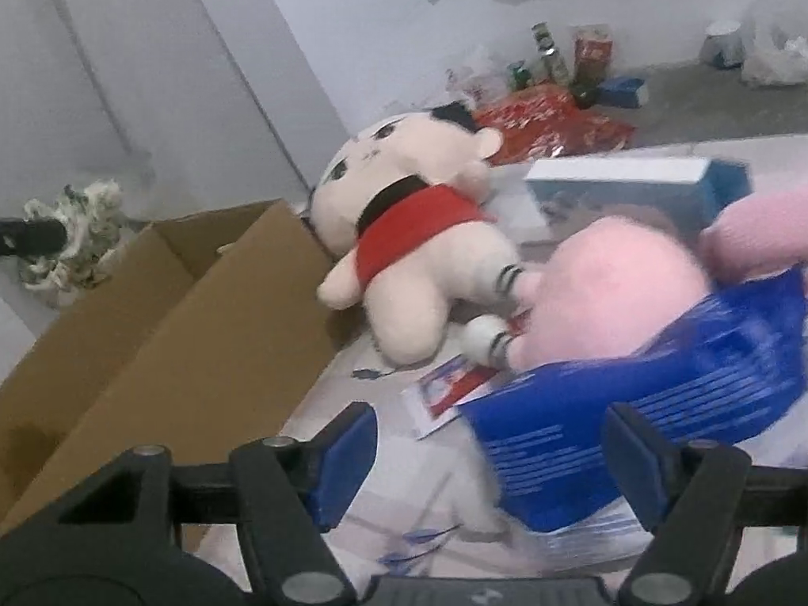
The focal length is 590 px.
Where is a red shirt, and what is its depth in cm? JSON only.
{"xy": [414, 235], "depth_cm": 37.9}
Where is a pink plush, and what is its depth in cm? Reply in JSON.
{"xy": [629, 273], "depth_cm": 27.1}
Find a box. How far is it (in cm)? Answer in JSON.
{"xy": [162, 337], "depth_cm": 34.4}
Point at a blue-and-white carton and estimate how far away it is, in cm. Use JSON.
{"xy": [637, 185], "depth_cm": 32.9}
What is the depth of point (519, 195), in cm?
49.2
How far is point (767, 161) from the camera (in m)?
0.392
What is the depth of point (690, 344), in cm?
20.2
